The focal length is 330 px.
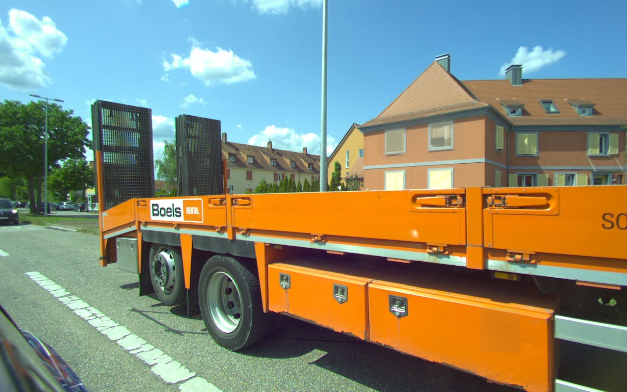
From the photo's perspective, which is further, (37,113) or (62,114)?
(62,114)

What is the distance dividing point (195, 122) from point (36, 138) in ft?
102

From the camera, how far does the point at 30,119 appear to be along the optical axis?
2935 centimetres

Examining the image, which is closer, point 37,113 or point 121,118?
point 121,118

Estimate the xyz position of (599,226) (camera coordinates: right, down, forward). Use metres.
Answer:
(1.23, 0.13, 1.37)

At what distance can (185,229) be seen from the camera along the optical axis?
374cm

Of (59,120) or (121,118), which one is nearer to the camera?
(121,118)

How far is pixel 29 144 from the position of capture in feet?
93.5

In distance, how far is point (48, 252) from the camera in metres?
9.66

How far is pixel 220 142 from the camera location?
23.7ft

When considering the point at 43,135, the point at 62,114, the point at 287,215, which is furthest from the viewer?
the point at 62,114

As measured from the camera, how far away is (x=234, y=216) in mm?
2991

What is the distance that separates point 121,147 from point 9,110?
3433 cm

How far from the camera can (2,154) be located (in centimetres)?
2751

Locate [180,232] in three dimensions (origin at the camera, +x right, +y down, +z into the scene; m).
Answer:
(-1.53, 0.44, 3.89)

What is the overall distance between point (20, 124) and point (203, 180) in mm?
33377

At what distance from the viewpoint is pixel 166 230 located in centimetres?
402

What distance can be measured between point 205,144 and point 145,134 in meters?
1.25

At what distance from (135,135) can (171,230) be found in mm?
2974

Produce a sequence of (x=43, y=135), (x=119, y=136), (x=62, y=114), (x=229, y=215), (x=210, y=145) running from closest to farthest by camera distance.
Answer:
(x=229, y=215), (x=119, y=136), (x=210, y=145), (x=43, y=135), (x=62, y=114)

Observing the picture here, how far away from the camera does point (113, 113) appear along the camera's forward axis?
5.72 metres

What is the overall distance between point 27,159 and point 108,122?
3174 cm

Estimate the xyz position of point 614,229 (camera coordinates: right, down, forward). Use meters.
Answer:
(1.27, 0.14, 1.35)
